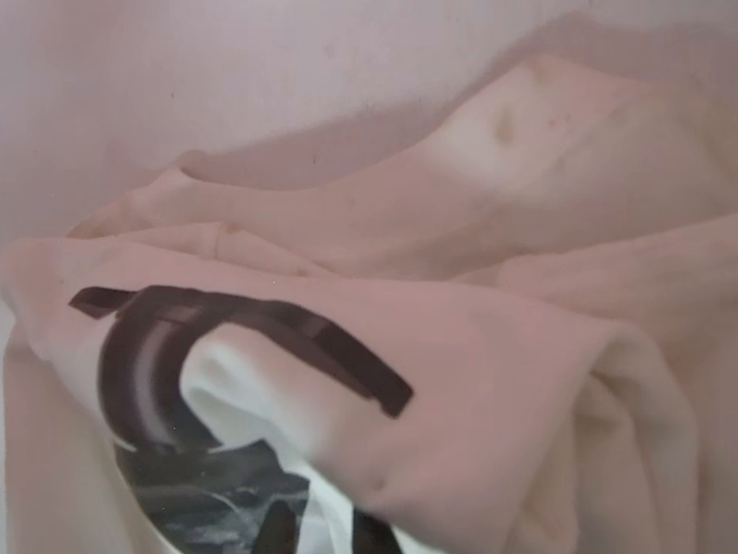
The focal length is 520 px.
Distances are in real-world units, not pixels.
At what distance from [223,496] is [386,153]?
10.3 cm

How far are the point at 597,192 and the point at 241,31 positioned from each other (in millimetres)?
136

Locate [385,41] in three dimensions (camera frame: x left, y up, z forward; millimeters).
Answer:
(-4, 66, 149)

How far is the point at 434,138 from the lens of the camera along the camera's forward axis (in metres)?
0.137

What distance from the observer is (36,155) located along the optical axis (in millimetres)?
278

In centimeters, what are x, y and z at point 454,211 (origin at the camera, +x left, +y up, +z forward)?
(-2.1, 1.6, 13.4)

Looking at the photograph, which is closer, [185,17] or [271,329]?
[271,329]

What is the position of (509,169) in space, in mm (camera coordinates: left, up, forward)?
(-32, 24, 124)

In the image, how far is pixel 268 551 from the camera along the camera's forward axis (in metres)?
0.081

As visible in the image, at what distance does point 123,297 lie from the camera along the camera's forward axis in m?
0.143

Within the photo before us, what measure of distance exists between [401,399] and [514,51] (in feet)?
0.284

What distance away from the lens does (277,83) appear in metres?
0.173

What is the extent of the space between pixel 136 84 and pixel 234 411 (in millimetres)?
168

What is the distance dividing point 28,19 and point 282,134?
0.758 feet

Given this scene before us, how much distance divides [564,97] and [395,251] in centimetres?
5.4

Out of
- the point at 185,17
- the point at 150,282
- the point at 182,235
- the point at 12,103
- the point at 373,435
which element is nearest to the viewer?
the point at 373,435

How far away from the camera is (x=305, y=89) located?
16.6 centimetres

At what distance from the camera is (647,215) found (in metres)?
0.112

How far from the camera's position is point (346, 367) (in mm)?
99

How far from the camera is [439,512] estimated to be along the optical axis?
8.5 cm

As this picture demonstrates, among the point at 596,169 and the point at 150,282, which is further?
the point at 150,282

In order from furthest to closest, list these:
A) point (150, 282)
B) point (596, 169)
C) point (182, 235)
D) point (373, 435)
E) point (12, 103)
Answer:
point (12, 103) > point (182, 235) > point (150, 282) > point (596, 169) > point (373, 435)
